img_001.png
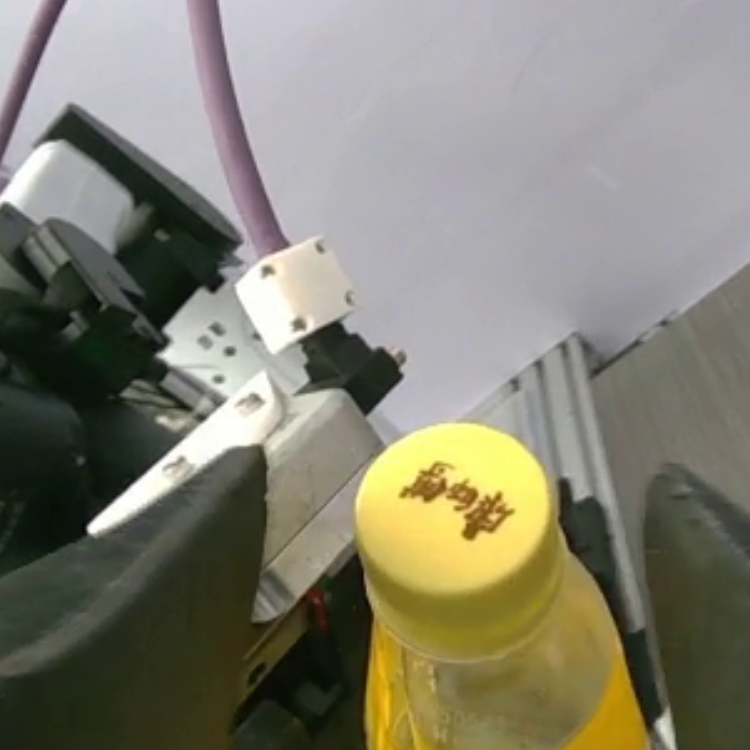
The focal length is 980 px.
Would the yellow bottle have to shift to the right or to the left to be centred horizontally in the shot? left
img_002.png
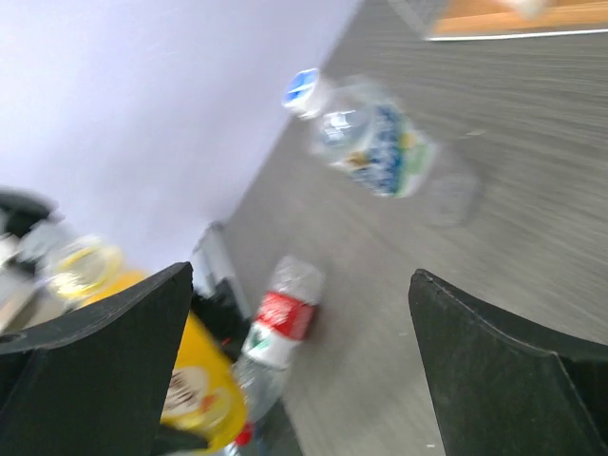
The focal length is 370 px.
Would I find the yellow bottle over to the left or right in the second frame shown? left
